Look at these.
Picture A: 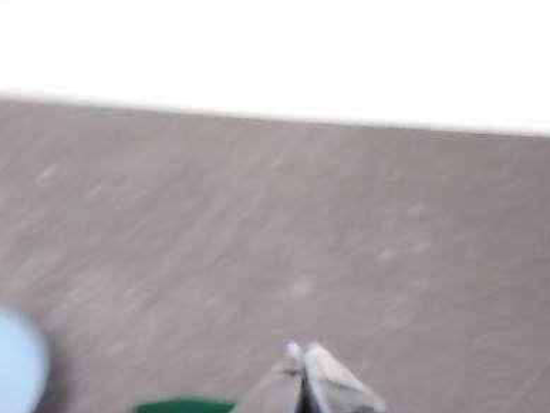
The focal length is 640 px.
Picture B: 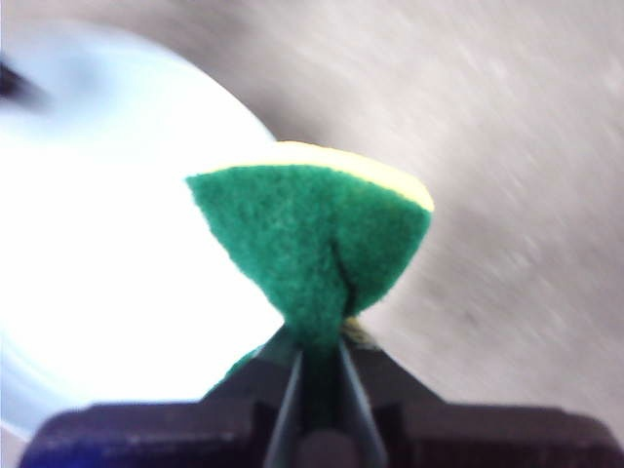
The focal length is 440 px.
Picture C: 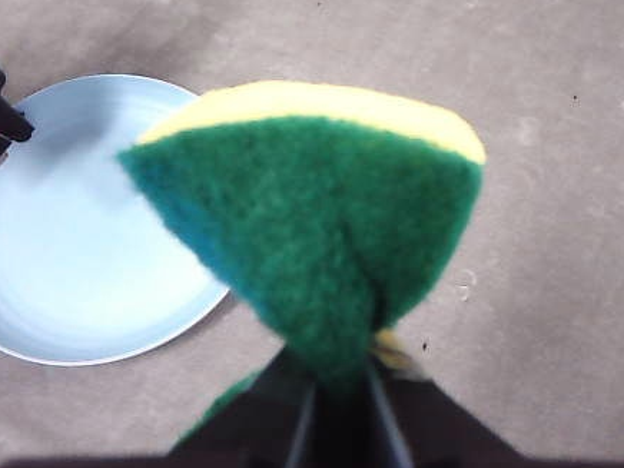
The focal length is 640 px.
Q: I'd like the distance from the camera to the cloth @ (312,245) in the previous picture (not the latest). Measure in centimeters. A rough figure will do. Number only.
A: 10
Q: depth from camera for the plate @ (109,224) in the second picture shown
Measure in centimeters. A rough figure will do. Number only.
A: 25
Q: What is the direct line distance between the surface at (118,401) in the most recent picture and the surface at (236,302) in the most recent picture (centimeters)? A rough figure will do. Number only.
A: 9
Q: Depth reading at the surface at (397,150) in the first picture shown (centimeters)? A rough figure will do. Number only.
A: 76
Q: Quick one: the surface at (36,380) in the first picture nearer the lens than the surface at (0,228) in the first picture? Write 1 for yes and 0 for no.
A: 1
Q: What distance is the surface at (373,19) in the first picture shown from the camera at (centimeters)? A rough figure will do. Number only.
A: 76
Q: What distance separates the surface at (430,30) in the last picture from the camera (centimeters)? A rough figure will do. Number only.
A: 53
